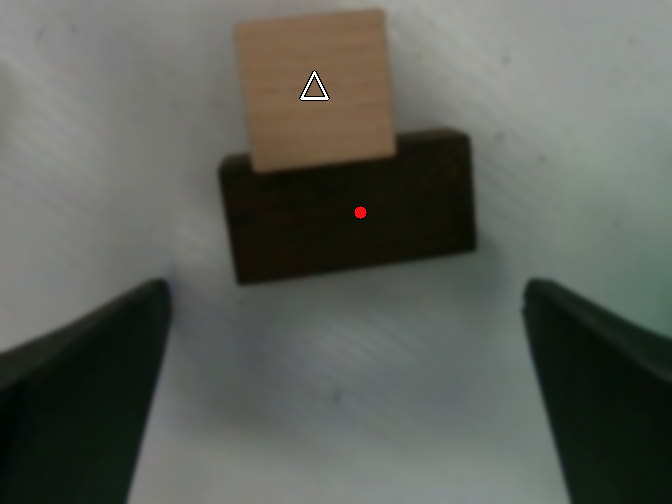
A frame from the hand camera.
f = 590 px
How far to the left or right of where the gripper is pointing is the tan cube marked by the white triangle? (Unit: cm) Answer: 0.7 centimetres to the left
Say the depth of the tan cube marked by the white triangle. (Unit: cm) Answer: ~11.7 centimetres
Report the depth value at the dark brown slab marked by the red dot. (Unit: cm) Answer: ~14.1 centimetres
